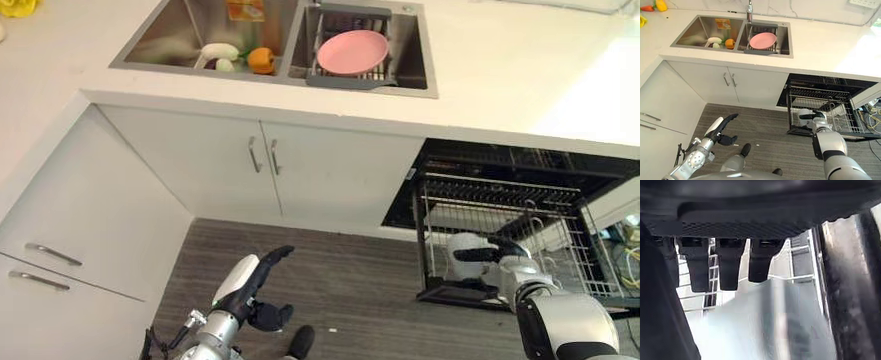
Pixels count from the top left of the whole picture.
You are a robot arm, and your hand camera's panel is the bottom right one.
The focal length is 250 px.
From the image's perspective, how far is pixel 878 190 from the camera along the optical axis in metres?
0.07

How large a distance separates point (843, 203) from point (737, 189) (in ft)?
0.09

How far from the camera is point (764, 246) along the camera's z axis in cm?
14.1

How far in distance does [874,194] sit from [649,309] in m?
0.06

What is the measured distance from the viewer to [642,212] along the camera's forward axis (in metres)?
0.06

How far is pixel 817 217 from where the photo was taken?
0.07 meters

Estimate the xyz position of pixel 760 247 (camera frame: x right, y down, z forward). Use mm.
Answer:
(0, -13, 142)

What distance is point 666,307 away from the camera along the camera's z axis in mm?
60

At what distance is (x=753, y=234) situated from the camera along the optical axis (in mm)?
87

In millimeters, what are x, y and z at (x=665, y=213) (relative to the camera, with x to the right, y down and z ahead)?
(-26, -15, 63)

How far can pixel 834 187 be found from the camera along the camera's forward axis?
6.4 cm

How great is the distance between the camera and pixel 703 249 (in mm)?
131

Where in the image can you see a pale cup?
(766, 349)
